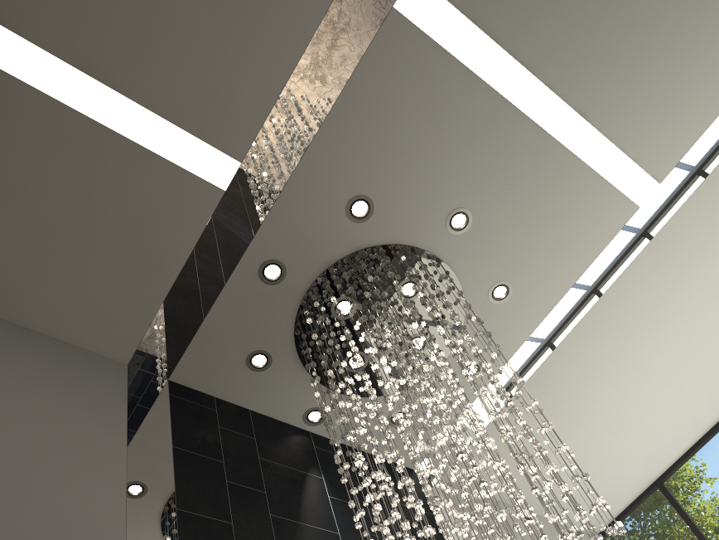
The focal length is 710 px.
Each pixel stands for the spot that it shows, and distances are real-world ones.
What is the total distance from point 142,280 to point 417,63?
7.07 ft

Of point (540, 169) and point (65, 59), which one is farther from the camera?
point (540, 169)

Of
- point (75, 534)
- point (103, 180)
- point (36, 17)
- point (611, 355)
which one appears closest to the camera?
point (75, 534)

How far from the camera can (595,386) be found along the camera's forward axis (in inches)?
242

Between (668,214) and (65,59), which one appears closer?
(65,59)

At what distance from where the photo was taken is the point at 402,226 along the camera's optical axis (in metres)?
4.99

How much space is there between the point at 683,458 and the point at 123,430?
5.45 m

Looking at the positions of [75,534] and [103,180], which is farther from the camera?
[103,180]

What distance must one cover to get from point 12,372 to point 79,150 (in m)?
1.33

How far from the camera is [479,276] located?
5.32 m

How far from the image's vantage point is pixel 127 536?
3613mm

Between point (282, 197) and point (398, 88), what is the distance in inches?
37.5

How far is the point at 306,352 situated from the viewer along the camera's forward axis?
4857 millimetres

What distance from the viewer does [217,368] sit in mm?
5156

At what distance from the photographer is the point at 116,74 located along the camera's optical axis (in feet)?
13.7

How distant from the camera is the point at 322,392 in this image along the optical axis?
14.5 ft

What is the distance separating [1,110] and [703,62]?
13.9 ft

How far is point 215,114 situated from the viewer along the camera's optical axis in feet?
14.4

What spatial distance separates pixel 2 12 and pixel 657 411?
5801mm

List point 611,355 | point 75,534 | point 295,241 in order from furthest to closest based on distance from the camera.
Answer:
point 611,355 → point 295,241 → point 75,534

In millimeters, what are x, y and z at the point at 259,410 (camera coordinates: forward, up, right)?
(5417, -1065, -770)

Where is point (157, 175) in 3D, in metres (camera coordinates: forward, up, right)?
(4.45, 0.53, -1.18)

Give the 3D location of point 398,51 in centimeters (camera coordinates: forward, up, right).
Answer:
(446, 122, 23)
